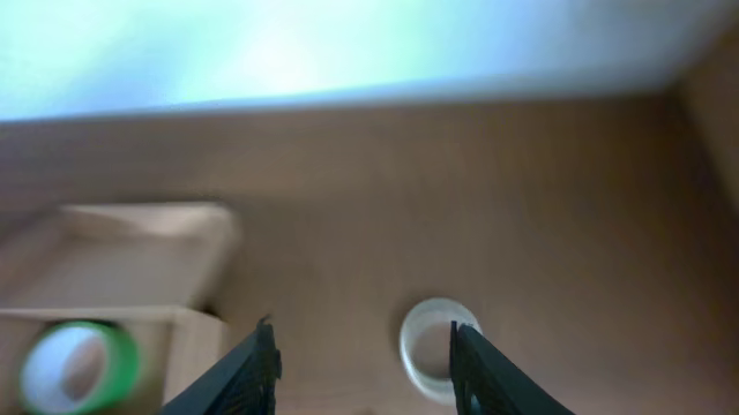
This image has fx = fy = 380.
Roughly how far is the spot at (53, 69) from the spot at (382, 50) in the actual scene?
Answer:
roughly 16.6 inches
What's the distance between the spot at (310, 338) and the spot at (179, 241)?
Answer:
roughly 7.9 inches
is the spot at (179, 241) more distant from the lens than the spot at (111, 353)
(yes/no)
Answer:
yes
